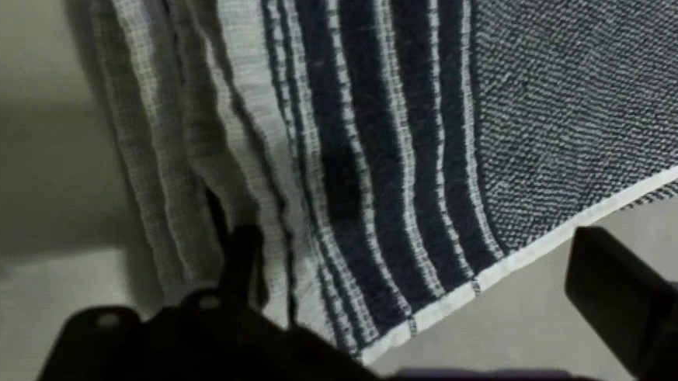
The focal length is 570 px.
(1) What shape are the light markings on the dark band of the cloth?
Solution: They are long, thin stripes running roughly alongside each other.
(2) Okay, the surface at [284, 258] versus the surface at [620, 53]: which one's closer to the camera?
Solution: surface at [284, 258]
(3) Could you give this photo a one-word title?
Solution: Fabric
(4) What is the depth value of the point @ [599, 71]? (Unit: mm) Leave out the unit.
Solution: 269
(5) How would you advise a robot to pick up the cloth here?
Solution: Pinch a fold gently
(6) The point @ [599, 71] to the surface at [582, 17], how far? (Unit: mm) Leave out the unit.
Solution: 29
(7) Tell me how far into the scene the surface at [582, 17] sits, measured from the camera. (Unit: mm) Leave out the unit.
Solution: 254
